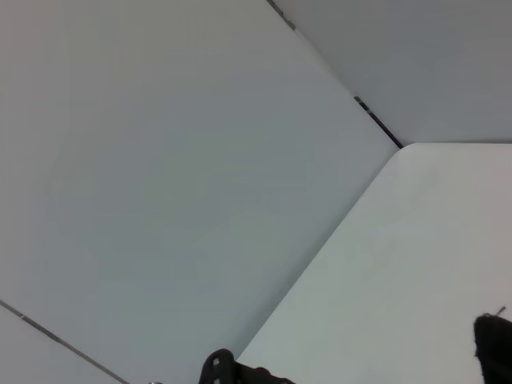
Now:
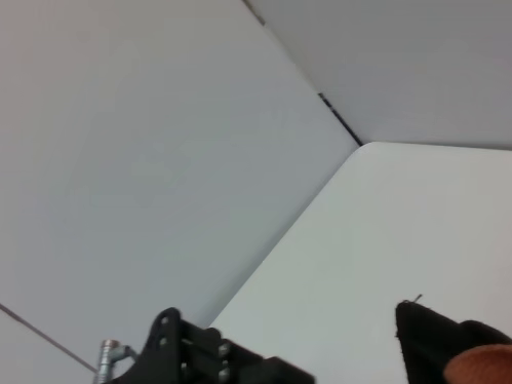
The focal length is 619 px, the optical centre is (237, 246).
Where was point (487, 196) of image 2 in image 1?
out of view
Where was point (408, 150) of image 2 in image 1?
[452, 149]
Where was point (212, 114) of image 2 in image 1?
[245, 122]
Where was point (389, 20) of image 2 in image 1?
[426, 12]
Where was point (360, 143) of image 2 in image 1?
[400, 145]
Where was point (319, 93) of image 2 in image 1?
[355, 97]
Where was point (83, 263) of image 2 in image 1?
[119, 280]
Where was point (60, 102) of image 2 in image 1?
[89, 117]
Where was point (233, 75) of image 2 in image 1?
[264, 81]
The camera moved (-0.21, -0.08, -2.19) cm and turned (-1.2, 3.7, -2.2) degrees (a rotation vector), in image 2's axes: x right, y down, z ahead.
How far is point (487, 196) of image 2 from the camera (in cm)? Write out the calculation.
Match in image 1: out of view, so can't triangulate
Estimated depth: about 55.5 cm
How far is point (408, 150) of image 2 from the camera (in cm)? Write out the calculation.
Match in image 1: (452, 149)
Lens distortion: small
Without the rotation = (452, 149) rotated by (1.2, -3.7, 2.2) degrees = (412, 145)
Parallax in y = 145 - 150 = -5 px, too small to triangulate
Estimated depth: about 69.2 cm
